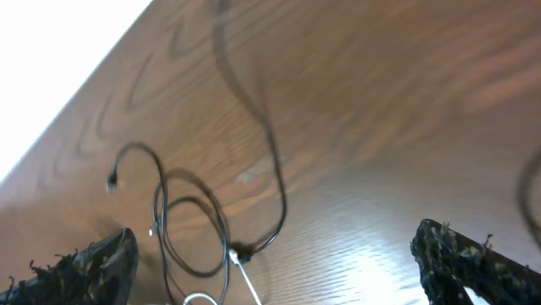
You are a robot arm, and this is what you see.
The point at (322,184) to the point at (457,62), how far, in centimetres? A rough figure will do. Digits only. 18
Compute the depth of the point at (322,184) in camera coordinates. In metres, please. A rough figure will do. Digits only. 0.33
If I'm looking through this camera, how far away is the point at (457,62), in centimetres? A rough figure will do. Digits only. 26
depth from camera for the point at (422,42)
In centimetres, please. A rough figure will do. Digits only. 27
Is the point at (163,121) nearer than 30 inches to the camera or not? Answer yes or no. Yes.
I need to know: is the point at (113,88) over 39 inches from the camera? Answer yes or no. No.
